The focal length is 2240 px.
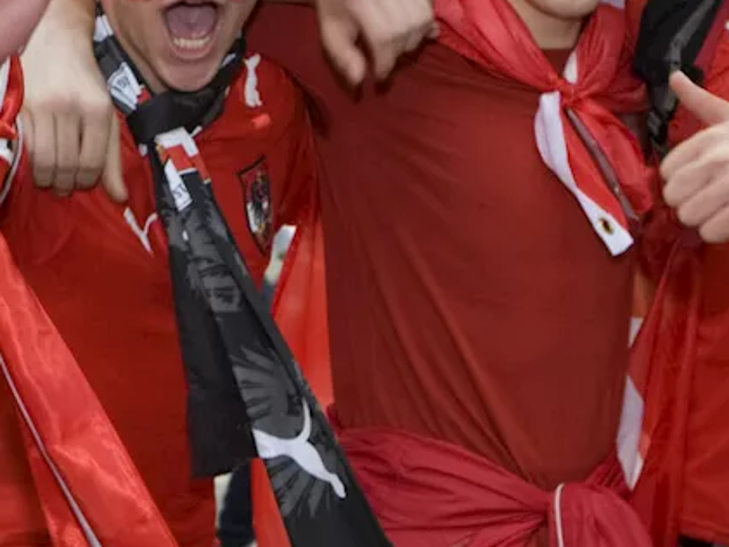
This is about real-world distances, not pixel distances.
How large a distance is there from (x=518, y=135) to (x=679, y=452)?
59 cm

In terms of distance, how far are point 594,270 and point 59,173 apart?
0.95 m

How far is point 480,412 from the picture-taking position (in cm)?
366

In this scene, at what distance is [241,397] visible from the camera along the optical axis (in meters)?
3.31

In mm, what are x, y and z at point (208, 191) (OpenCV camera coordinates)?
(-234, -124, 3384)

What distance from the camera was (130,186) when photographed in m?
3.44

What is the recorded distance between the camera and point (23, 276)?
329 centimetres

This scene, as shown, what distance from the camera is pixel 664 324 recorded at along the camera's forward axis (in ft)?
12.4

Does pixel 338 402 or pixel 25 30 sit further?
pixel 338 402

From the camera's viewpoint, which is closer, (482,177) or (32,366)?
(32,366)

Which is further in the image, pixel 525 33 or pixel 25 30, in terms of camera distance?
pixel 525 33

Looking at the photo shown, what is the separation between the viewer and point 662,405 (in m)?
3.75

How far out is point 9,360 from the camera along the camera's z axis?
308 cm

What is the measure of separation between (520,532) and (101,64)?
38.7 inches

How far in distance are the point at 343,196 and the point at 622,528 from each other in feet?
2.34

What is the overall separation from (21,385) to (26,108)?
1.41 ft

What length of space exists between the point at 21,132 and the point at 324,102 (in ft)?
2.22

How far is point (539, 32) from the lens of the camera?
379 centimetres

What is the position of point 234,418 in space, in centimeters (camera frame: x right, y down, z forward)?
(-19, 21, 331)

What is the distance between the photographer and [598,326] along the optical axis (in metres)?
3.71

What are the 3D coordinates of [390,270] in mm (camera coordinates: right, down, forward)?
(42, -4, 3722)
